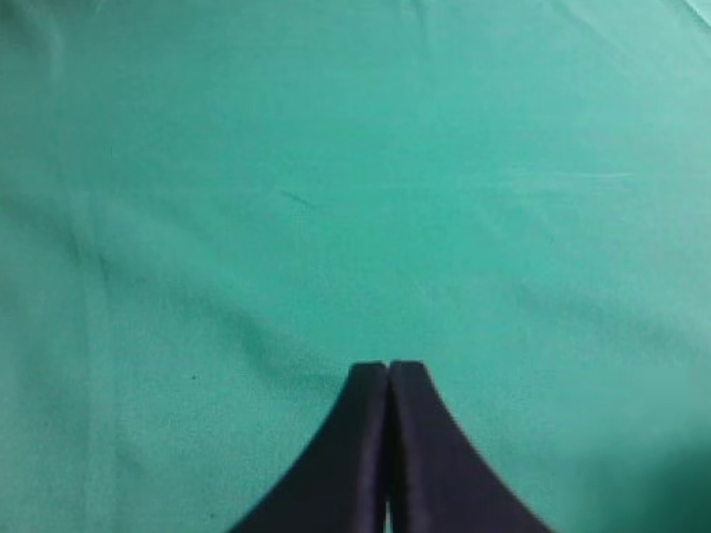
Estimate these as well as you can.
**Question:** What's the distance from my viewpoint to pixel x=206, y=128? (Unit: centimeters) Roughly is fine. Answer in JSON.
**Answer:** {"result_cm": 44}

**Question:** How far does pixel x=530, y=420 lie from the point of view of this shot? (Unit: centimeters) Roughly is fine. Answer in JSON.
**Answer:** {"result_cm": 27}

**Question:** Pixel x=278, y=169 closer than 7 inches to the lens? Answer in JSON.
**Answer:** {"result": false}

